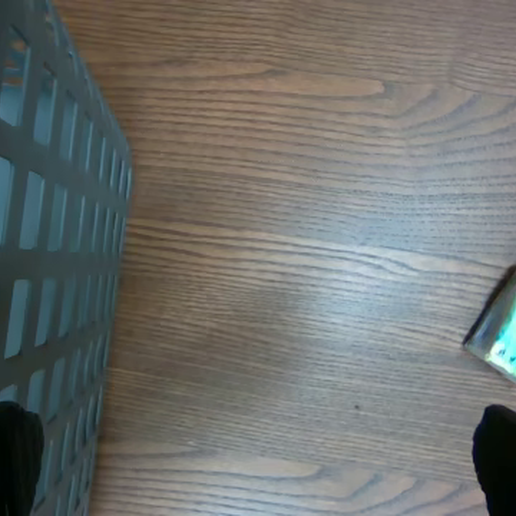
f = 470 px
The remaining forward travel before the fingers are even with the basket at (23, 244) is 67 millimeters.
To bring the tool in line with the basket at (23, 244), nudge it left.
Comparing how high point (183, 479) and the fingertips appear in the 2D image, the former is lower.
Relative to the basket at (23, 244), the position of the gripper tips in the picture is lower.
